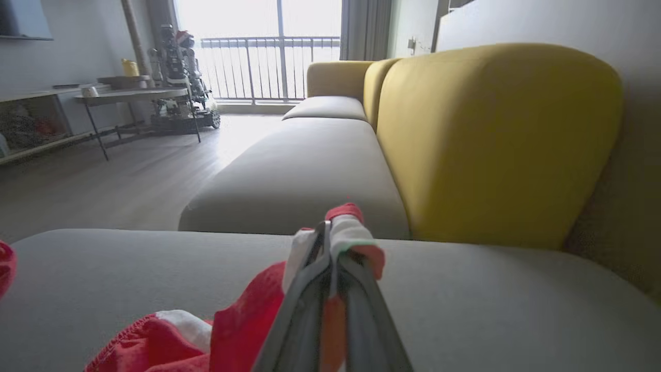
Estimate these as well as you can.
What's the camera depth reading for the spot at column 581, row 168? 0.40 m
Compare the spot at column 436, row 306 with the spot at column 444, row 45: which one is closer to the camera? the spot at column 436, row 306
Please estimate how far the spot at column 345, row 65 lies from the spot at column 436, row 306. 2.39 m
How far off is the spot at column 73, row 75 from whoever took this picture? 2.16 m
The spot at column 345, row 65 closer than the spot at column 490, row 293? nope
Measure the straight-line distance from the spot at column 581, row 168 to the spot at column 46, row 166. 2.92 m
